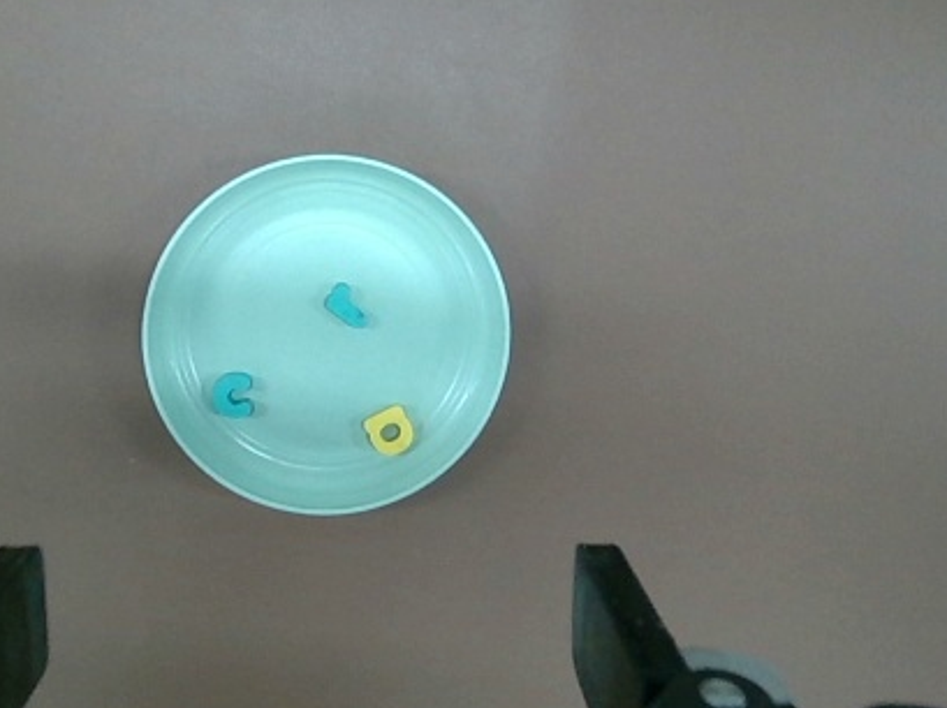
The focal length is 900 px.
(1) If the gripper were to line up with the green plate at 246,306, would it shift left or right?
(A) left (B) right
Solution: A
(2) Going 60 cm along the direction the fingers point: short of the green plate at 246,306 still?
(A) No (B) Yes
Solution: A
